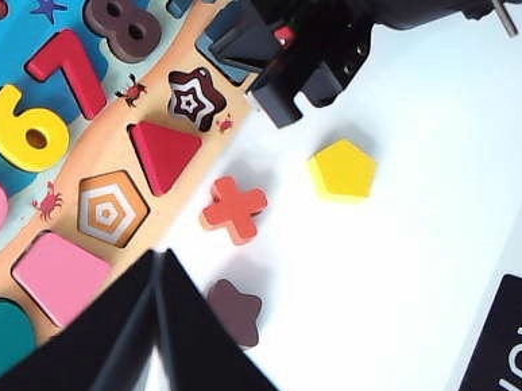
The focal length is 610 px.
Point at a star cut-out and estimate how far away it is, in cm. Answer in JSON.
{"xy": [236, 308], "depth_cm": 34.1}
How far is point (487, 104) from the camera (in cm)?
46.5
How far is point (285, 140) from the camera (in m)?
0.40
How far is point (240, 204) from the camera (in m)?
0.36
